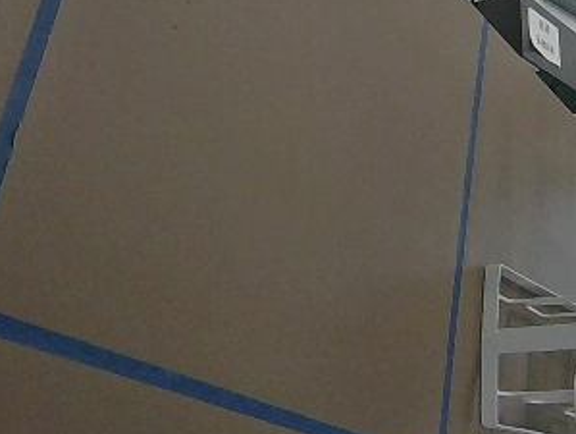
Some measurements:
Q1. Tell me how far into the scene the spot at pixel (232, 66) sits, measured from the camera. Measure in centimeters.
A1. It's about 54.1 centimeters away.

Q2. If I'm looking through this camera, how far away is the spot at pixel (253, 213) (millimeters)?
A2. 542 millimeters.

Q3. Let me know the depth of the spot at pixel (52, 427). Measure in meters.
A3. Approximately 0.428 meters.

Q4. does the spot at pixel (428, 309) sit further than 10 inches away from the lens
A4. Yes

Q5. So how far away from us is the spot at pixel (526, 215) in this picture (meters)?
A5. The spot at pixel (526, 215) sits about 0.823 meters away.

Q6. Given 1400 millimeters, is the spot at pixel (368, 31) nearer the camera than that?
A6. Yes

